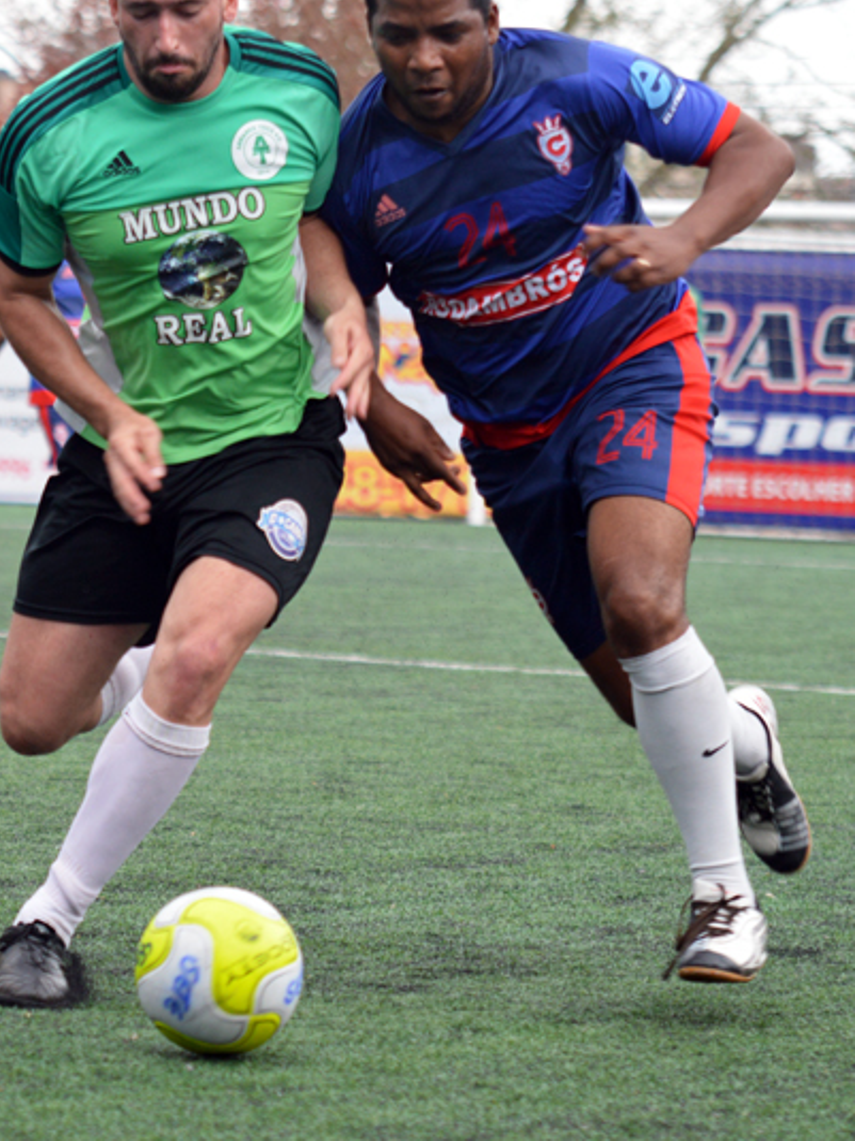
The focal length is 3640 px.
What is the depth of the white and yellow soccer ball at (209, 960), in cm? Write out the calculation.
Edge pixels: (135, 970), (303, 970)
Actual size ≈ 25.8 cm
Size in the image = 303 − 135 = 168 px
Depth = focal length × actual size ÷ size in the image = 3640 × 25.8 ÷ 168 = 559.0 cm
